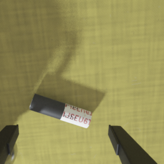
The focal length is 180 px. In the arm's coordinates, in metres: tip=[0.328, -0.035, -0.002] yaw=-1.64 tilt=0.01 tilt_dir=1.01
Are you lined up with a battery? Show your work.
Battery: pixel (60, 110)
Spot straight below the gripper: (64, 91)
Error right in the image ~ -0.004 m
Error up in the image ~ -0.014 m
Image right, in the arm's axes = (cos(yaw), sin(yaw)) = (cos(-1.64), sin(-1.64)) = (-0.069, -0.998)
Image up, in the arm's axes = (-sin(yaw), cos(yaw)) = (0.998, -0.069)
Move = error right * image right + error up * image up = -0.004 * (-0.069, -0.998) + (-0.014) * (0.998, -0.069) = (-0.014, 0.005) m
Target = tip + move = (0.328, -0.035) + (-0.014, 0.005) = (0.314, -0.030) m
Length of the move = sqrt((-0.014)**2 + 0.005**2) = 0.015 m
Lined up (within 0.02 m)? 0.015 < 0.02, so yes
